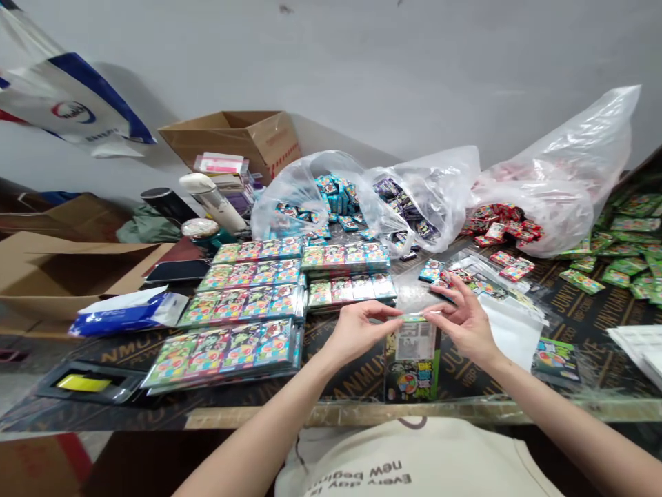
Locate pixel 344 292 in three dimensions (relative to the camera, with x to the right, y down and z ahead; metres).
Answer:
(0.034, 0.128, 0.485)

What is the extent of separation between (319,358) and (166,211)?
65.2 cm

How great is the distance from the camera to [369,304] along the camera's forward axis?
29.7cm

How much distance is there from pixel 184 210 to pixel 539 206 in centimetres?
90.8

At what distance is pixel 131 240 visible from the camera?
1542 mm

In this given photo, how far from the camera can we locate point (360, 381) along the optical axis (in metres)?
0.384

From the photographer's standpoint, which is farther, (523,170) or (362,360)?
(523,170)

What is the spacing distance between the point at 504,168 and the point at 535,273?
46.8cm

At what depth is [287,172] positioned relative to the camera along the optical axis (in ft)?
1.831

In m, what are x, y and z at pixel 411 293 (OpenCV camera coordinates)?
(0.198, 0.147, 0.505)

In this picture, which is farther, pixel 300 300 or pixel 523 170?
pixel 523 170

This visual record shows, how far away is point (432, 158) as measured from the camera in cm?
58.0

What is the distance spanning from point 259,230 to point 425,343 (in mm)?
556

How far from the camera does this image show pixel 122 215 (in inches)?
65.30

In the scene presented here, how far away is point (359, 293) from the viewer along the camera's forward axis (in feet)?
1.562

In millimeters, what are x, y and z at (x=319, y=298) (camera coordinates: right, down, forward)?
(-20, 141, 481)

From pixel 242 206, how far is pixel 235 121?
1.899ft

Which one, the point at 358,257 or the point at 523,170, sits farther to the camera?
the point at 523,170

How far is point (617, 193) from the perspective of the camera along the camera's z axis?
44.2 centimetres

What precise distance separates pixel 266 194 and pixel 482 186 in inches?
24.92

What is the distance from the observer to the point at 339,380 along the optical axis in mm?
392
